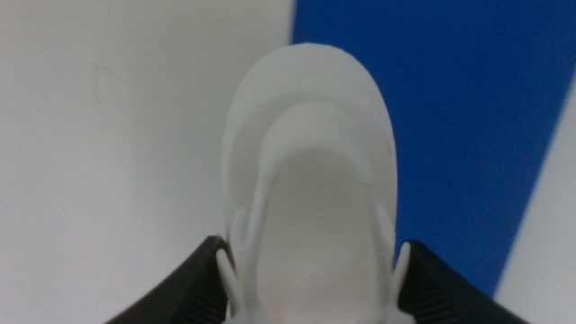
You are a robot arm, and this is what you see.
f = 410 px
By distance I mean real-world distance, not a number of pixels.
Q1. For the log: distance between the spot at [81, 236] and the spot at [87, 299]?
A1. About 0.036 m.

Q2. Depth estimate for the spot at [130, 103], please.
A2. About 0.188 m.

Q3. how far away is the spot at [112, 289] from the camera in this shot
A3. About 0.208 m.

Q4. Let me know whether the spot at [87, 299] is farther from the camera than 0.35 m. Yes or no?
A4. No.

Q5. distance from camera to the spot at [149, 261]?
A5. About 0.202 m.

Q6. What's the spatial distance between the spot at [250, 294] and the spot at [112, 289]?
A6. About 0.127 m.

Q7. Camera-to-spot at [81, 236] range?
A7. About 0.200 m.

